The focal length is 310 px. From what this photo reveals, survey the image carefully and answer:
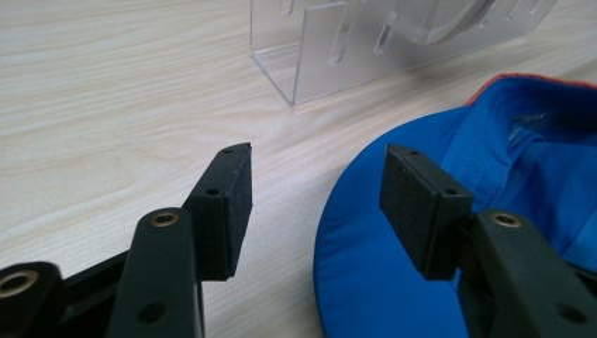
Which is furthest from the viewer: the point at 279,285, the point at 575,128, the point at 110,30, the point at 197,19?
the point at 197,19

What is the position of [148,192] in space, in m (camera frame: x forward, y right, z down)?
(0.159, -0.078, 0.012)

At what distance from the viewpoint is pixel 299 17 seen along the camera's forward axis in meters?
0.233

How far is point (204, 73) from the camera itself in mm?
220

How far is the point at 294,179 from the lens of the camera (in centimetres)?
17.6

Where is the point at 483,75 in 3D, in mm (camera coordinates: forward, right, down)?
(266, 162, -82)

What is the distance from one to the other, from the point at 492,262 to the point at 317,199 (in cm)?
11.3

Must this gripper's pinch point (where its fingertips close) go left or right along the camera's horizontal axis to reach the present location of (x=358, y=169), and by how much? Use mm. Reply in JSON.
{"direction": "right", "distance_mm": 20}

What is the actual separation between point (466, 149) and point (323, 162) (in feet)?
0.262

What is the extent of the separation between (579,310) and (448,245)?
30 millimetres

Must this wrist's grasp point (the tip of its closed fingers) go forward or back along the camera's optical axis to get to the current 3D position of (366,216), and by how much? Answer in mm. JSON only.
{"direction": "forward", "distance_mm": 19}

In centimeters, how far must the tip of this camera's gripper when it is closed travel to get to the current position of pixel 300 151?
8.1

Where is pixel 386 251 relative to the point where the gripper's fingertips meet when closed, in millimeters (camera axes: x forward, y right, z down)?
(21, 32, 39)

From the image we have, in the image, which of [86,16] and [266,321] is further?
[86,16]

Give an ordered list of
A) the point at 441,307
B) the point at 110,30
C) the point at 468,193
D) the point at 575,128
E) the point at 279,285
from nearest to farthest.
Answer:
the point at 468,193 < the point at 441,307 < the point at 279,285 < the point at 575,128 < the point at 110,30

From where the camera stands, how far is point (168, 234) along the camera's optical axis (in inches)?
2.61

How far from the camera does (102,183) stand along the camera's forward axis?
159 mm

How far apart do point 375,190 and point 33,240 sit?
6.11 inches

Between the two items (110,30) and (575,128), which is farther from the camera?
(110,30)

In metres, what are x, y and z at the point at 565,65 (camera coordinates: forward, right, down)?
(0.297, 0.261, -0.102)

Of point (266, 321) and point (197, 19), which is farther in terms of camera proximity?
point (197, 19)

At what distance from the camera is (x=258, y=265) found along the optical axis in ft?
0.473

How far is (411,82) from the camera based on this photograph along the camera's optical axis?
24.5cm

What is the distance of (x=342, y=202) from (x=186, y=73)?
159mm

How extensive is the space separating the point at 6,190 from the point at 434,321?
8.03 inches

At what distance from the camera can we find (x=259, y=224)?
0.513 feet

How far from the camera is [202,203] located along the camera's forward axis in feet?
0.248
